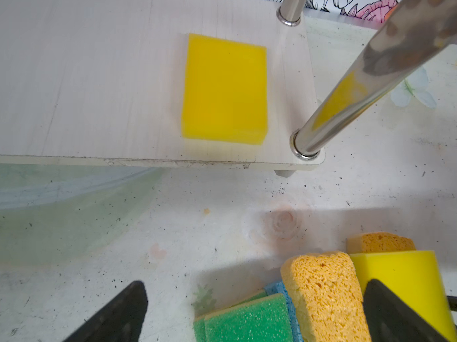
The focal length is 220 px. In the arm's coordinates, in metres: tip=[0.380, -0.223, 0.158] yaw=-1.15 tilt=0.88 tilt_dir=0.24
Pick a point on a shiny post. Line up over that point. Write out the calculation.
Shiny post: pixel (447, 2)
Spot straight below the gripper: (224, 279)
Offset right in the image ~ 0.068 m
Offset up in the image ~ 0.102 m
Image right, in the arm's axes = (cos(yaw), sin(yaw)) = (cos(-1.15), sin(-1.15)) = (0.408, -0.913)
Image up, in the arm's axes = (-sin(yaw), cos(yaw)) = (0.913, 0.408)
Move = offset right * image right + offset up * image up = 0.068 * (0.408, -0.913) + 0.102 * (0.913, 0.408) = (0.121, -0.020) m
Target = tip + move = (0.380, -0.223) + (0.121, -0.020) = (0.501, -0.243) m
Length of the move = sqrt(0.121**2 + (-0.020)**2) = 0.123 m
Lined up already (within 0.02 m)? 0.123 >= 0.02, so no
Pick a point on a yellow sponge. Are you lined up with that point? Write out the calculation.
Yellow sponge: pixel (225, 72)
Spot straight below the gripper: (224, 279)
Offset right in the image ~ -0.013 m
Offset up in the image ~ 0.156 m
Image right, in the arm's axes = (cos(yaw), sin(yaw)) = (cos(-1.15), sin(-1.15)) = (0.408, -0.913)
Image up, in the arm's axes = (-sin(yaw), cos(yaw)) = (0.913, 0.408)
Move = offset right * image right + offset up * image up = -0.013 * (0.408, -0.913) + 0.156 * (0.913, 0.408) = (0.137, 0.076) m
Target = tip + move = (0.380, -0.223) + (0.137, 0.076) = (0.517, -0.147) m
Length of the move = sqrt(0.137**2 + 0.076**2) = 0.157 m
Lined up (within 0.02 m)? 0.157 >= 0.02, so no
